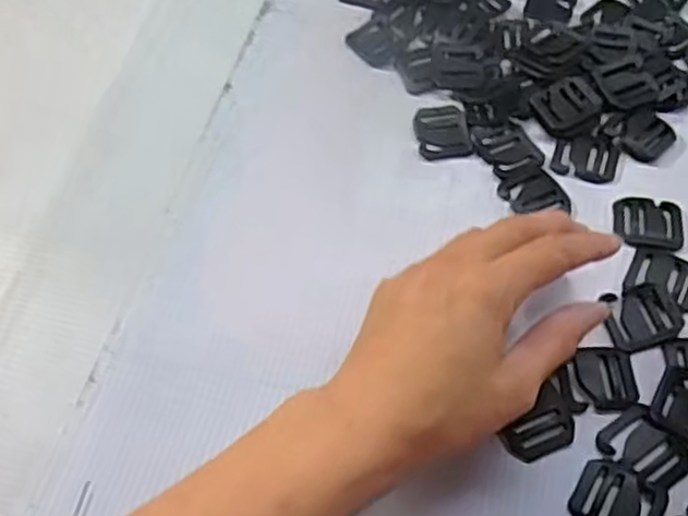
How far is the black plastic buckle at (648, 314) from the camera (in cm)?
35.5
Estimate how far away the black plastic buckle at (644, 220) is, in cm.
38.5
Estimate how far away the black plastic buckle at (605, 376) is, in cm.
33.8
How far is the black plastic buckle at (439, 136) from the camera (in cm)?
41.9
